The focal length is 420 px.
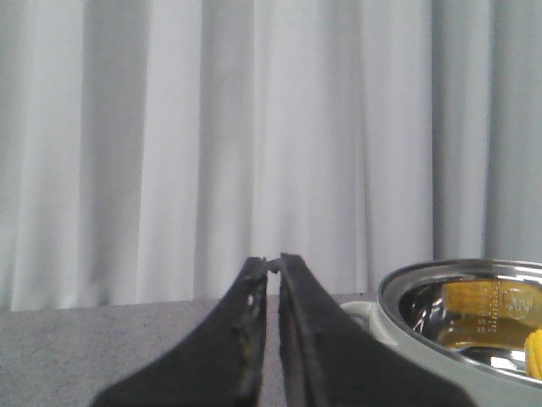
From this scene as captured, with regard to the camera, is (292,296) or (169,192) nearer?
(292,296)

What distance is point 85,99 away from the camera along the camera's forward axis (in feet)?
2.05

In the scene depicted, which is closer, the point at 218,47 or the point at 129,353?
the point at 129,353

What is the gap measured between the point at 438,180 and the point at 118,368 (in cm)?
57.5

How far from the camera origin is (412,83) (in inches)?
26.61

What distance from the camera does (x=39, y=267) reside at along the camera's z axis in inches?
25.76

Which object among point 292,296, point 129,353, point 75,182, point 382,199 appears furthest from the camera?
point 382,199

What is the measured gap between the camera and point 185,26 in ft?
2.09

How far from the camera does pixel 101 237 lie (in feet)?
2.17

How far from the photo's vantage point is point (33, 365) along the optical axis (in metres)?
0.50

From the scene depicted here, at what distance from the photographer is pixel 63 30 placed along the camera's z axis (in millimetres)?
607

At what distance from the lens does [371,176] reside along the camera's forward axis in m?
0.70

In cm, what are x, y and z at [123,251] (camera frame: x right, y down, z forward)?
(-23.9, 10.4, 67.6)

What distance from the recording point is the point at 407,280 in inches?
16.11

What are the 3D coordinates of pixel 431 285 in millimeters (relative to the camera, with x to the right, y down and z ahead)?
(161, 99, 422)

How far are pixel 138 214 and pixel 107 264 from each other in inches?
3.75

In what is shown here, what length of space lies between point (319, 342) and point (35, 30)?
69.0 centimetres

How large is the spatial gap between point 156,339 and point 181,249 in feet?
0.50

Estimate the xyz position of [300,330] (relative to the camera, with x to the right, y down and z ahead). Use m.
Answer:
(0.005, 0.026, 0.077)

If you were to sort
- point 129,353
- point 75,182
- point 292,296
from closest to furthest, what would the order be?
point 292,296
point 129,353
point 75,182

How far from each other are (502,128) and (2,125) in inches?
31.96

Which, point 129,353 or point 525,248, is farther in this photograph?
point 525,248

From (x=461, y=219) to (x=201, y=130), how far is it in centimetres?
47.0
